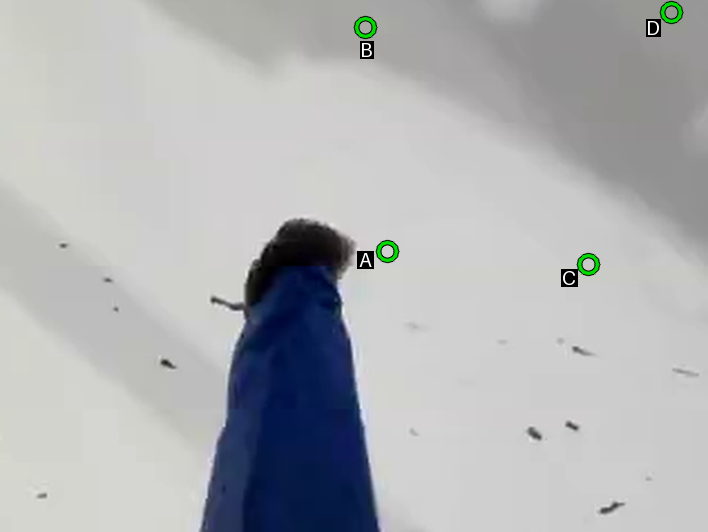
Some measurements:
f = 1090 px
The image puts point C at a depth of 8.3 in.
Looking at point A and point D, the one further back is point A.
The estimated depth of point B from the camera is 7.7 in.
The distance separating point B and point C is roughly 2.4 in.
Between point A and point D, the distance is 2.8 in.
